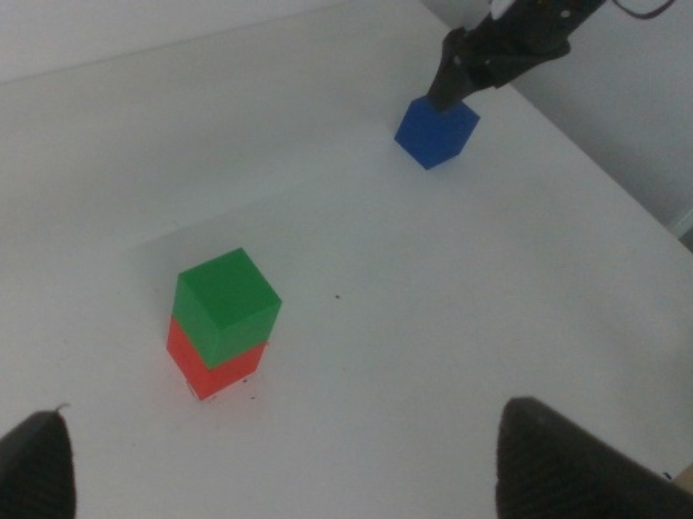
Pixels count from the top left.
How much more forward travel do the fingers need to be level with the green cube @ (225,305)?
306 millimetres.

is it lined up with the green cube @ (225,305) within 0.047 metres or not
No.

